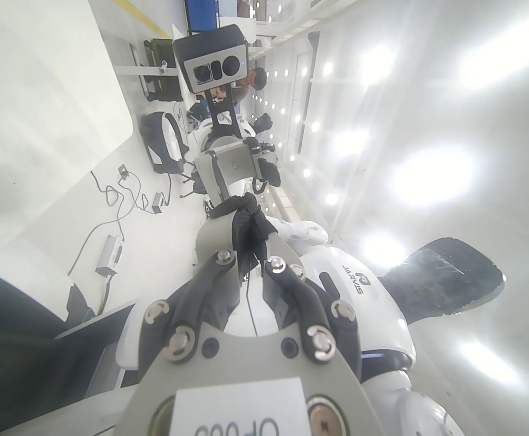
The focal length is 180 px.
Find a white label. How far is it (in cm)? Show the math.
Pixel: (235, 406)
Edges: (172, 406), (306, 406)
Size in the image = 306 - 172 = 134 px
Physical size ≈ 3.6 cm
Depth = focal length · physical size / size in the image = 180 · 3.6 / 134 = 4.8 cm
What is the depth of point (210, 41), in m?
0.172
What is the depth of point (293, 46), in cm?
581.4
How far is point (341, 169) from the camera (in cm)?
492.0
